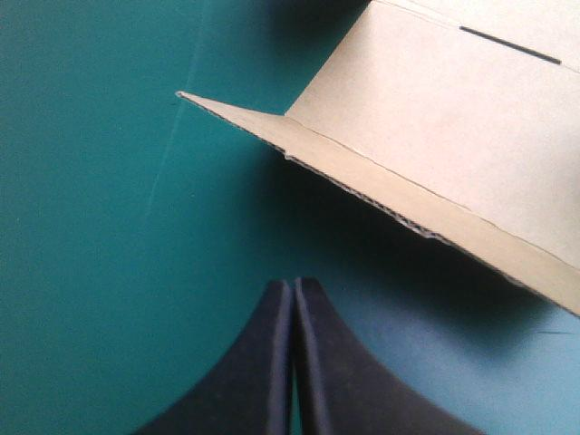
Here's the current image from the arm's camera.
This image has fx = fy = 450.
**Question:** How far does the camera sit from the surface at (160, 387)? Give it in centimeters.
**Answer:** 22.5

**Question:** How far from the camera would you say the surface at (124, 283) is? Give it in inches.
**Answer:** 9.9

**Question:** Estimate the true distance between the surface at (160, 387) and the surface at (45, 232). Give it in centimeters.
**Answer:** 12.3

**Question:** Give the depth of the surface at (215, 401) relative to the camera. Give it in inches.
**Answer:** 2.6

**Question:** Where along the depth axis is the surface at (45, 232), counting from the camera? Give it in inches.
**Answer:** 10.9

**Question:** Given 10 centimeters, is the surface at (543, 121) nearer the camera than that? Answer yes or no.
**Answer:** No.

